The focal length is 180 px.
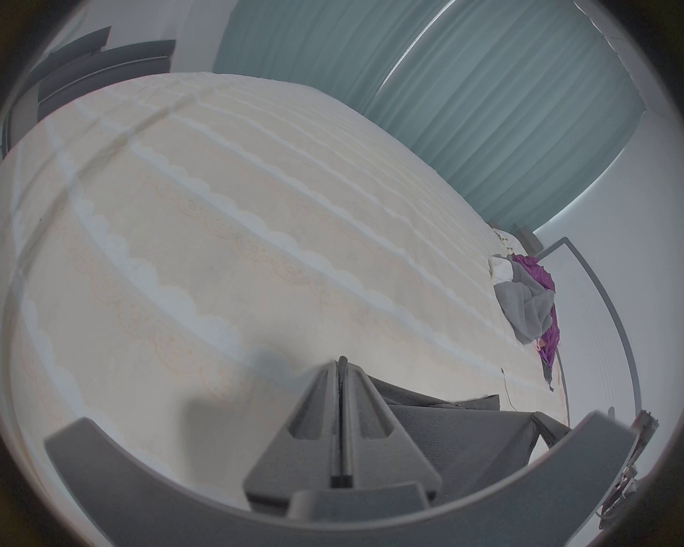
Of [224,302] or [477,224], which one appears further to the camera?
[477,224]

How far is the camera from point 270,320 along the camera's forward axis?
0.098 metres

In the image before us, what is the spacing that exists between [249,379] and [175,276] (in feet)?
0.225

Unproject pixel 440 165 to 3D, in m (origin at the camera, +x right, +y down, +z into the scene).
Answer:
(0.737, -0.804, 1.147)

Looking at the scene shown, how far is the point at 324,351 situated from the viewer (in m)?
0.104

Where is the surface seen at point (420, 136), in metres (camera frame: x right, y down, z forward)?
(0.559, -0.972, 1.056)

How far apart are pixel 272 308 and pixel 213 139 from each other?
202 mm

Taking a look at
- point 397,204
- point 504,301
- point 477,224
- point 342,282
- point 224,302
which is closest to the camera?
point 224,302

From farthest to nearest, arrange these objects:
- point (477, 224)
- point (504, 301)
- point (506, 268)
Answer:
point (477, 224), point (506, 268), point (504, 301)

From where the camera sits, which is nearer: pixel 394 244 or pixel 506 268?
pixel 394 244

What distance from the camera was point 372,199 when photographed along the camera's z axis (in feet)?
0.780

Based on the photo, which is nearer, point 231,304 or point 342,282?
point 231,304

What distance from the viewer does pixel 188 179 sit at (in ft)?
0.368

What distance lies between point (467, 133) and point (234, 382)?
5.296 ft

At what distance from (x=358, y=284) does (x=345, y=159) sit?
0.772 feet

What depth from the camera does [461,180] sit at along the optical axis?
1.164 metres

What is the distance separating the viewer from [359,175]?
0.862ft

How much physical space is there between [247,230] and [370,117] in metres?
1.472

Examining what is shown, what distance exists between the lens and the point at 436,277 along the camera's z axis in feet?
0.714

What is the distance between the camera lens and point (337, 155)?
267 mm

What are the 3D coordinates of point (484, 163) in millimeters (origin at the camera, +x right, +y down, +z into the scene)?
(1046, -804, 1008)

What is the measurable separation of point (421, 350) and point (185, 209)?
0.699 feet

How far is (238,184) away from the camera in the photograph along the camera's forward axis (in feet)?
0.447
